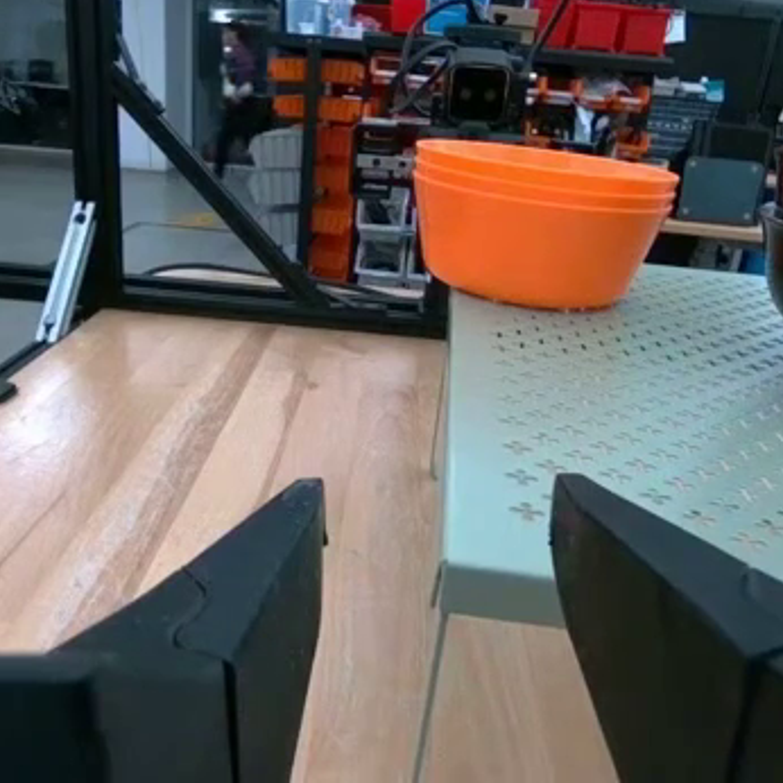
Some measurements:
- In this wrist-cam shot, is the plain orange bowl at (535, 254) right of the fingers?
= yes
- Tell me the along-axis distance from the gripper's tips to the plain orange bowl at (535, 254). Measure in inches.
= 8.3
